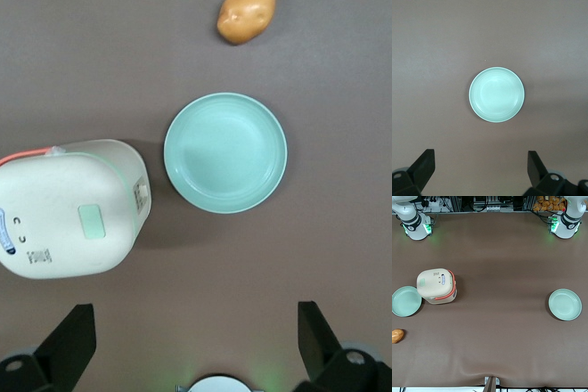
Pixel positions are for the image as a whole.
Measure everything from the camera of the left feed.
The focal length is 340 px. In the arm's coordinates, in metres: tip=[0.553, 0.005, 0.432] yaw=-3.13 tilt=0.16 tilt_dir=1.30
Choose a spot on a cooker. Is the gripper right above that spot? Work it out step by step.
Cooker: pixel (66, 208)
Going straight down, the gripper lands at: (228, 140)
Gap right in the picture ≈ -0.192 m
Gap up in the picture ≈ -0.050 m
Picture right, in the arm's axes = (cos(yaw), sin(yaw)) = (cos(-3.13), sin(-3.13)) = (-1.000, -0.012)
Picture up, in the arm's axes = (-sin(yaw), cos(yaw)) = (0.012, -1.000)
Move = gap right × picture right + gap up × picture up = -0.192 × (-1.000, -0.012) + (-0.050) × (0.012, -1.000) = (0.191, 0.052) m
New position = tip + move = (0.553, 0.005) + (0.191, 0.052) = (0.744, 0.057) m
Distance to move = √(0.191² + 0.052²) = 0.198 m
Lined up (within 0.02 m)? 0.198 ≥ 0.02, so no
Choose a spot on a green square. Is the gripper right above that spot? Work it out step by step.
Green square: pixel (92, 221)
Going straight down, the gripper lands at: (228, 140)
Gap right in the picture ≈ -0.161 m
Gap up in the picture ≈ -0.066 m
Picture right, in the arm's axes = (cos(yaw), sin(yaw)) = (cos(-3.13), sin(-3.13)) = (-1.000, -0.012)
Picture up, in the arm's axes = (-sin(yaw), cos(yaw)) = (0.012, -1.000)
Move = gap right × picture right + gap up × picture up = -0.161 × (-1.000, -0.012) + (-0.066) × (0.012, -1.000) = (0.160, 0.068) m
New position = tip + move = (0.553, 0.005) + (0.160, 0.068) = (0.713, 0.073) m
Distance to move = √(0.160² + 0.068²) = 0.174 m
Lined up (within 0.02 m)? 0.174 ≥ 0.02, so no
